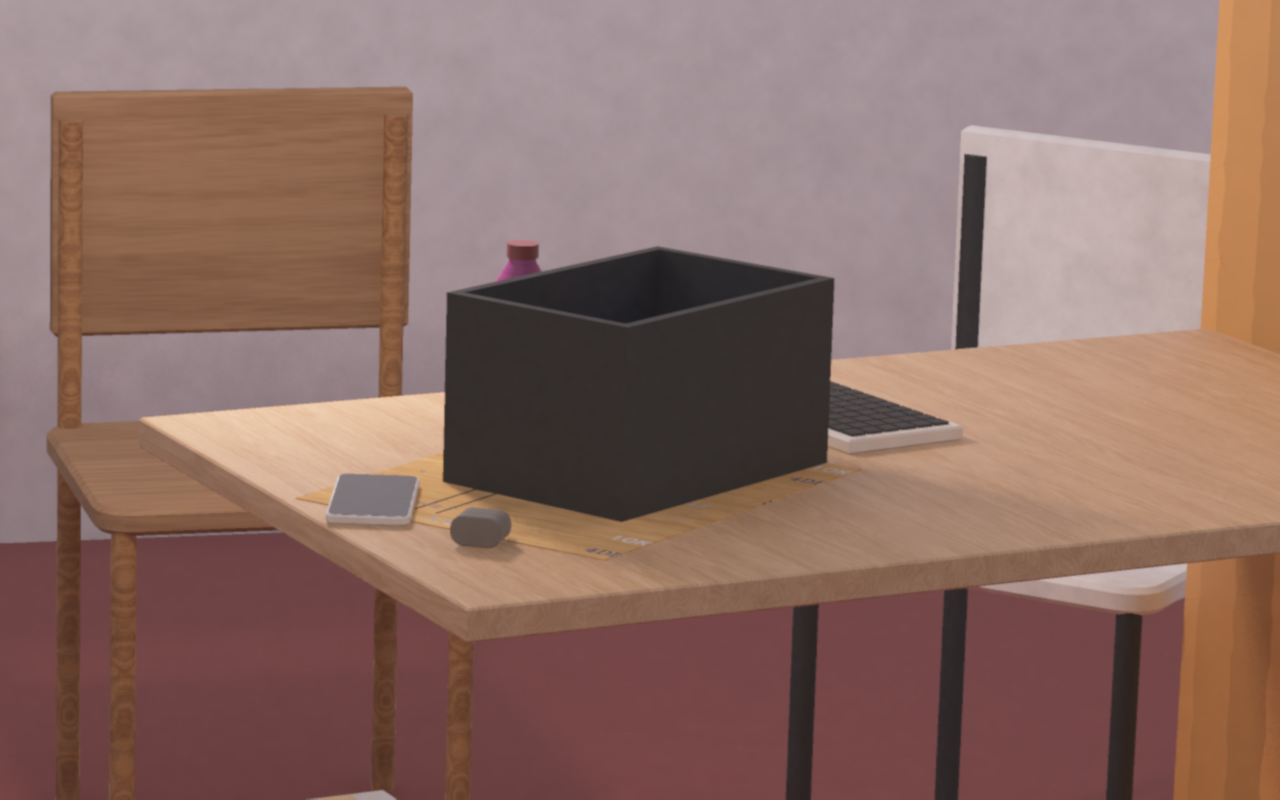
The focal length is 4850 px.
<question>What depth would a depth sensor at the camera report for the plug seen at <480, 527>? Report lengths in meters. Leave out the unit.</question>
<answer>4.03</answer>
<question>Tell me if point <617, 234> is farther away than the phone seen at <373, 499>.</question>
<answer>yes</answer>
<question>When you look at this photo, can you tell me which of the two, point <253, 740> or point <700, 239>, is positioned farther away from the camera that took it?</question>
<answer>point <700, 239></answer>
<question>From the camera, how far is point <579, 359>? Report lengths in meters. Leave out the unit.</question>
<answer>4.14</answer>
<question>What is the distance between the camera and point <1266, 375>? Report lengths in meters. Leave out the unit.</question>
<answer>4.79</answer>
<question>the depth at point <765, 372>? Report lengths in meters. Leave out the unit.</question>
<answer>4.27</answer>
